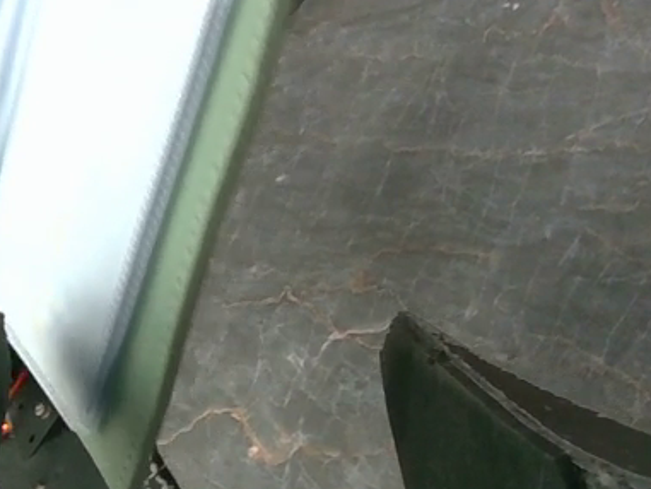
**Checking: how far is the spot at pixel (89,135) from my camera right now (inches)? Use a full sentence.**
The spot at pixel (89,135) is at a depth of 5.3 in.

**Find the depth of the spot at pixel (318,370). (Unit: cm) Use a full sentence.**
The depth of the spot at pixel (318,370) is 34.2 cm.

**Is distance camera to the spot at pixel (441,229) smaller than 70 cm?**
yes

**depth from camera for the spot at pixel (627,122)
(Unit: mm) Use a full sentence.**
The spot at pixel (627,122) is at a depth of 299 mm.

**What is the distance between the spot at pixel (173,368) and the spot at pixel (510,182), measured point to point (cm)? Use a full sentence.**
The actual distance between the spot at pixel (173,368) and the spot at pixel (510,182) is close to 22.5 cm.

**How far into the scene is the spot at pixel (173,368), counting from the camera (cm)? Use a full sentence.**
The depth of the spot at pixel (173,368) is 12.7 cm.

